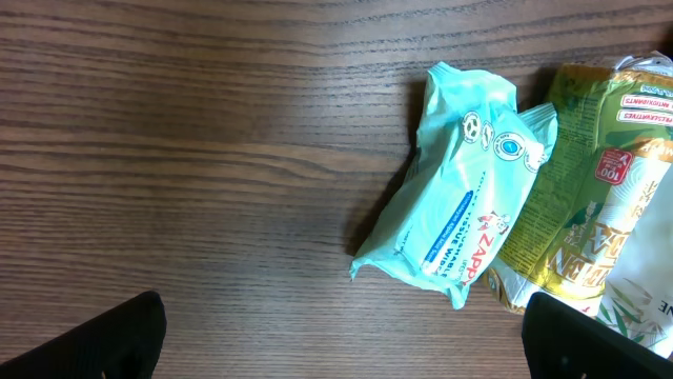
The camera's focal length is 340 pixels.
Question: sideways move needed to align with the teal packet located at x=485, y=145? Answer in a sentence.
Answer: The lateral move that lines the hand up with the teal packet located at x=485, y=145 is 7.0 cm to the right.

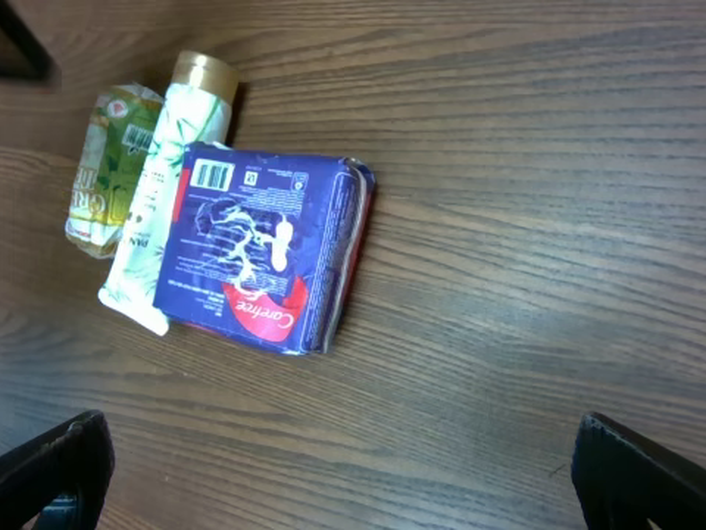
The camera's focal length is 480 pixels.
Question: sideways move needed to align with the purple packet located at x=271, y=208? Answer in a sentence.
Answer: The lateral move that lines the hand up with the purple packet located at x=271, y=208 is 4.3 cm to the left.

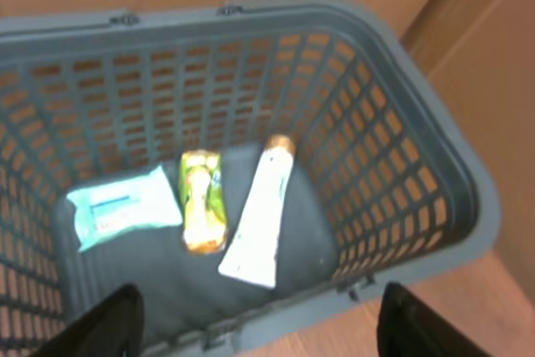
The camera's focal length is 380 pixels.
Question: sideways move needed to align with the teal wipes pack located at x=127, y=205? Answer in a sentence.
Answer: The lateral move that lines the hand up with the teal wipes pack located at x=127, y=205 is 16.2 cm to the left.

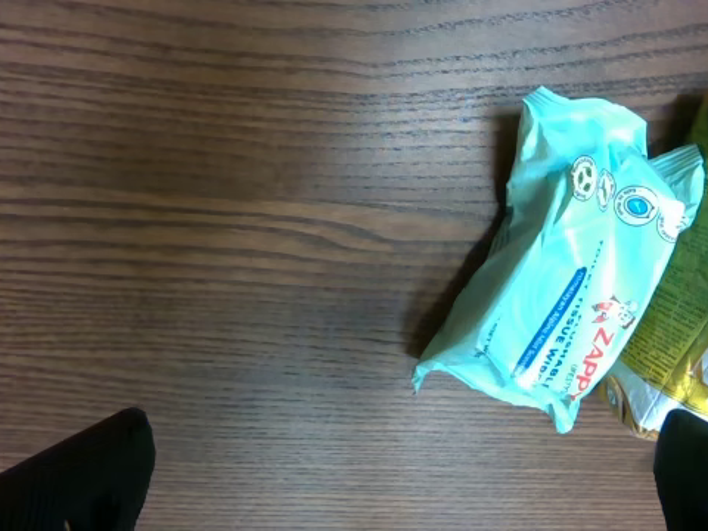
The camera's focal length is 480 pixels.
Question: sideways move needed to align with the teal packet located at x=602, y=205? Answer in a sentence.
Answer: The lateral move that lines the hand up with the teal packet located at x=602, y=205 is 7.0 cm to the right.

